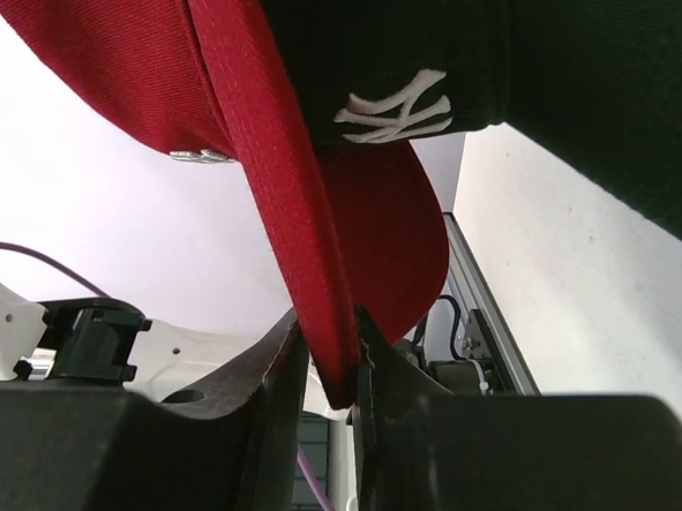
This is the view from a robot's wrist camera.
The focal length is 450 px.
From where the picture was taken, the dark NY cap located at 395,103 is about 13.5 centimeters away.
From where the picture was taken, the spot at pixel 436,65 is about 12.4 centimeters away.
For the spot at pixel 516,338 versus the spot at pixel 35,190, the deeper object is the spot at pixel 35,190.
